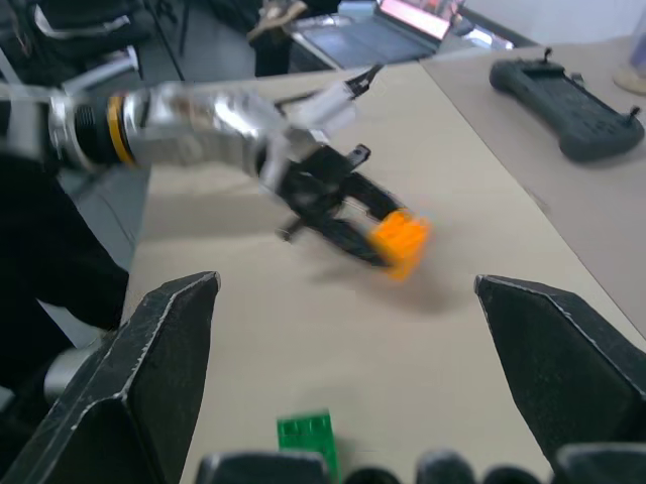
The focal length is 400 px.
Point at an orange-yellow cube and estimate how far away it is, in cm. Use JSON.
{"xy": [398, 234], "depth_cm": 29.7}
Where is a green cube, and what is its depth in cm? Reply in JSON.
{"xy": [305, 436], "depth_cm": 21.6}
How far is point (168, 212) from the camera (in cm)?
40.2
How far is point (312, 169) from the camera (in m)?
0.309
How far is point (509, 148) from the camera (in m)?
0.456
